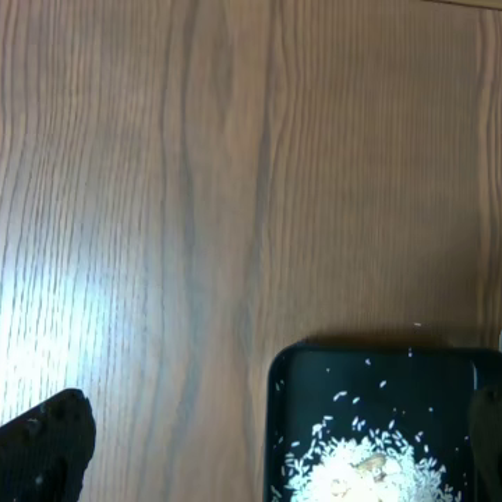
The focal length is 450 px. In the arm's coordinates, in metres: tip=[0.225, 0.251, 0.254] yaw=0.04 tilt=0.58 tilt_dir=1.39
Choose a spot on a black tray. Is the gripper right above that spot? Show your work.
Black tray: at (434, 377)
Going straight down, the gripper lands at: (228, 331)
Error right in the picture ≈ 0.168 m
Error up in the picture ≈ -0.037 m
Picture right, in the arm's axes = (cos(yaw), sin(yaw)) = (cos(0.04), sin(0.04)) = (0.999, 0.040)
Picture up, in the arm's axes = (-sin(yaw), cos(yaw)) = (-0.040, 0.999)
Move = error right × picture right + error up × picture up = 0.168 × (0.999, 0.040) + (-0.037) × (-0.040, 0.999) = (0.169, -0.030) m
New position = tip + move = (0.225, 0.251) + (0.169, -0.030) = (0.394, 0.221) m
Distance to move = √(0.169² + (-0.030)²) = 0.172 m
Lined up (within 0.02 m)? 0.172 ≥ 0.02, so no
